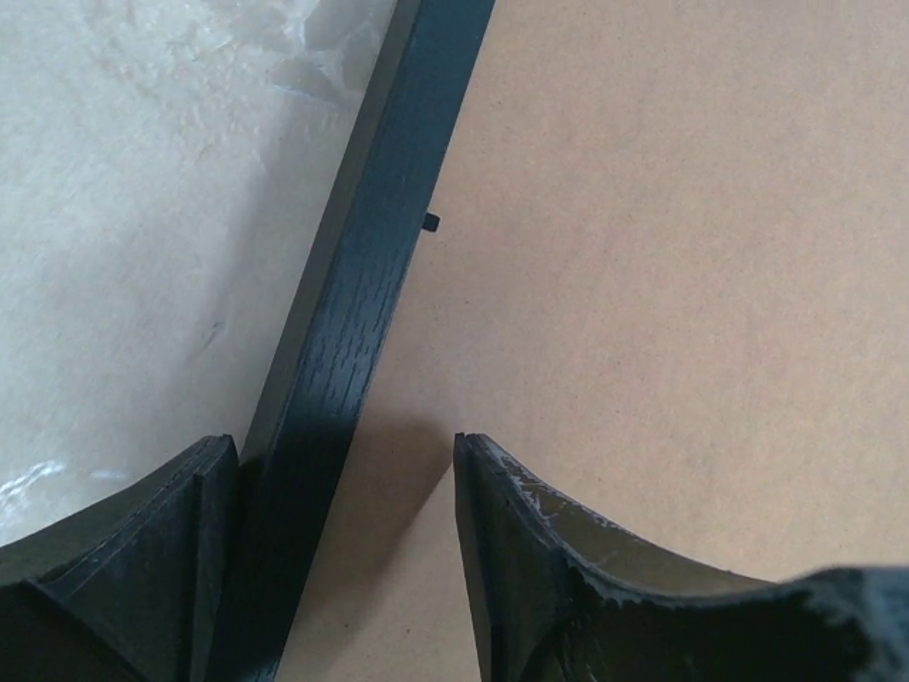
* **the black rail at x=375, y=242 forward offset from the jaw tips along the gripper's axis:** 3.1 cm
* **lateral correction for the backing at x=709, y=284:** 11.3 cm to the right
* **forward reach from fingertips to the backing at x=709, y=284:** 6.5 cm
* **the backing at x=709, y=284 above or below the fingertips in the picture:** above
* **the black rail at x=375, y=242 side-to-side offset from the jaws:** 0.6 cm to the right
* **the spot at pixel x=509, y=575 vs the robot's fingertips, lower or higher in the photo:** lower
